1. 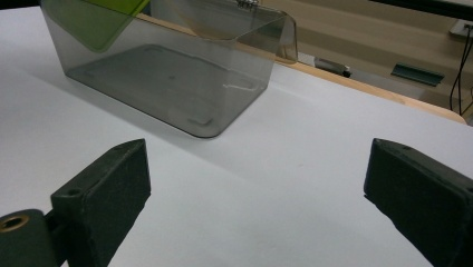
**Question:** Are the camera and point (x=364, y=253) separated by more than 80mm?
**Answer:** yes

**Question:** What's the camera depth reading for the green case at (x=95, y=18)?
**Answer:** The camera is separated from the green case at (x=95, y=18) by 216mm.

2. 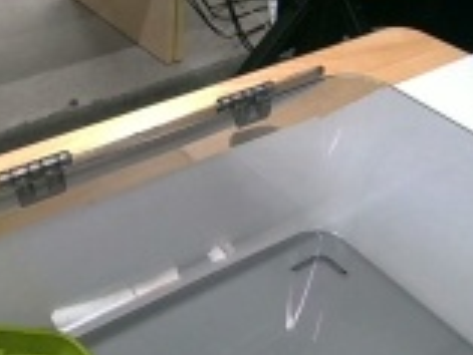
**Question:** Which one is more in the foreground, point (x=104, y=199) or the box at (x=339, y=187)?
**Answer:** Between point (x=104, y=199) and the box at (x=339, y=187), the one closer to the camera is point (x=104, y=199).

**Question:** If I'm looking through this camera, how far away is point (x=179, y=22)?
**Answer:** In camera coordinates, point (x=179, y=22) has a depth of 1708mm.

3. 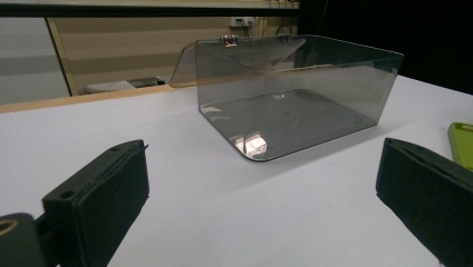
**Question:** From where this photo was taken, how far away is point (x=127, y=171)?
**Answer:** Point (x=127, y=171) has a depth from the camera of 74mm.

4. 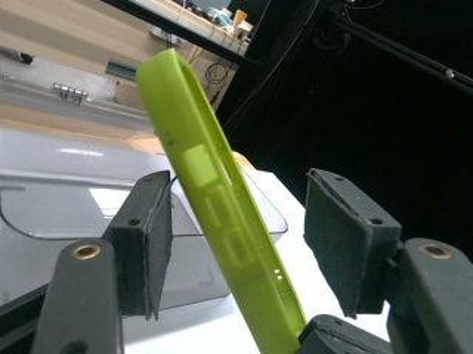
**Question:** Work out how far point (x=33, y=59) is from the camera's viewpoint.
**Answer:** In camera coordinates, point (x=33, y=59) has a depth of 1791mm.

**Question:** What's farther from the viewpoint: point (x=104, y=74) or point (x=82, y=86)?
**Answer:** Of point (x=104, y=74) and point (x=82, y=86), the one with the larger depth is point (x=82, y=86).

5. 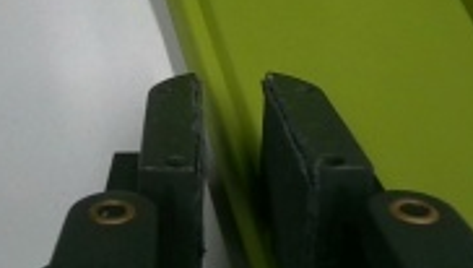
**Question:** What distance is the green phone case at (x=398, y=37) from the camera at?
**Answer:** The camera sees the green phone case at (x=398, y=37) at a depth of 139mm.

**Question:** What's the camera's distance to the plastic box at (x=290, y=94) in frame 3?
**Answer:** As far as I can tell, the plastic box at (x=290, y=94) in frame 3 is 229mm from the camera.

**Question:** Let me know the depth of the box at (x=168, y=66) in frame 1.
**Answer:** The distance from the camera to the box at (x=168, y=66) in frame 1 comes out to 205mm.

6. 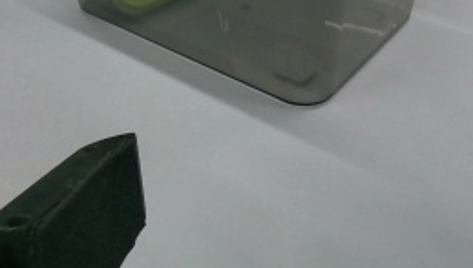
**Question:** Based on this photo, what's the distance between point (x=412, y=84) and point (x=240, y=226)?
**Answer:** Point (x=412, y=84) and point (x=240, y=226) are 147mm apart.

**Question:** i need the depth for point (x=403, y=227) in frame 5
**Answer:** The distance between the lens and point (x=403, y=227) in frame 5 is 64mm.

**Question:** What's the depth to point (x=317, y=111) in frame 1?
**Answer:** Point (x=317, y=111) in frame 1 appears at a camera distance of 311mm.

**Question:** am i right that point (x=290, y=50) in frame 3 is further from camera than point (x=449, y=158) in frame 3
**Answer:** yes

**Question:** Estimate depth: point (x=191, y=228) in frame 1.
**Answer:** The estimated depth of point (x=191, y=228) in frame 1 from the camera is 165mm.

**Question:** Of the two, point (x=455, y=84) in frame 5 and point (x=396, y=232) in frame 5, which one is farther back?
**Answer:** Comparing point (x=396, y=232) in frame 5 and point (x=455, y=84) in frame 5, the more distant object is point (x=455, y=84) in frame 5.

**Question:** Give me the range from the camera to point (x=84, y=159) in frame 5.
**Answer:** The distance from the camera to point (x=84, y=159) in frame 5 is 114mm.

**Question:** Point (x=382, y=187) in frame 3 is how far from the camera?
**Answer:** The estimated depth of point (x=382, y=187) in frame 3 from the camera is 88mm.

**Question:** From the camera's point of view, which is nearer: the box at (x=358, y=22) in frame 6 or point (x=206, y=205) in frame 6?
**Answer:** In the depth comparison of the box at (x=358, y=22) in frame 6 and point (x=206, y=205) in frame 6, the closer one is point (x=206, y=205) in frame 6.

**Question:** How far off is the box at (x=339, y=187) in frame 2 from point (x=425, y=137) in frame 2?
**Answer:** The direct distance between point (x=425, y=137) in frame 2 and the box at (x=339, y=187) in frame 2 works out to 72mm.

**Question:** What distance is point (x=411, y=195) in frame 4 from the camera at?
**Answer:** Looking through the camera, point (x=411, y=195) in frame 4 is about 1109mm away.

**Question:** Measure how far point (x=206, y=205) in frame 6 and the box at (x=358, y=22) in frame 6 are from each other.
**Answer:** Taking depth into account, point (x=206, y=205) in frame 6 and the box at (x=358, y=22) in frame 6 are 129mm apart.

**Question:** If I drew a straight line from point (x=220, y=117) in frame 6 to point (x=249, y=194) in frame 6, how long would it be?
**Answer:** Straight-line distance, point (x=220, y=117) in frame 6 to point (x=249, y=194) in frame 6: 57mm.

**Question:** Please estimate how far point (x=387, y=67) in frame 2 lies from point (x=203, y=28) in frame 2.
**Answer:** The 3D distance between point (x=387, y=67) in frame 2 and point (x=203, y=28) in frame 2 comes to 1437mm.

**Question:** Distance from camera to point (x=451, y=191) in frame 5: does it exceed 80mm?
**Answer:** yes

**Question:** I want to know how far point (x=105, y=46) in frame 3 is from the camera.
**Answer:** In camera coordinates, point (x=105, y=46) in frame 3 has a depth of 1230mm.

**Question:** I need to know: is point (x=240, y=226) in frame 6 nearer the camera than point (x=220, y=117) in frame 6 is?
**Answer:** yes

